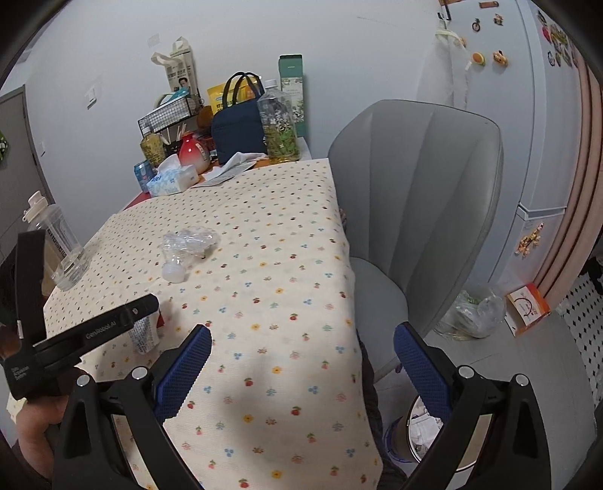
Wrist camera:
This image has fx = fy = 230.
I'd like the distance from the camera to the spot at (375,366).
43.2 cm

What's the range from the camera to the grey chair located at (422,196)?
44.4 cm

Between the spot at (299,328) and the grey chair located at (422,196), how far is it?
41.1 cm

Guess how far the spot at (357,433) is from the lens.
13.1 cm

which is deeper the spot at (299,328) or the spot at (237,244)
The spot at (237,244)

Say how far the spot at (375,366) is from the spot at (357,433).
33.8 cm

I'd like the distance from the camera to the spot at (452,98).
69.8 cm

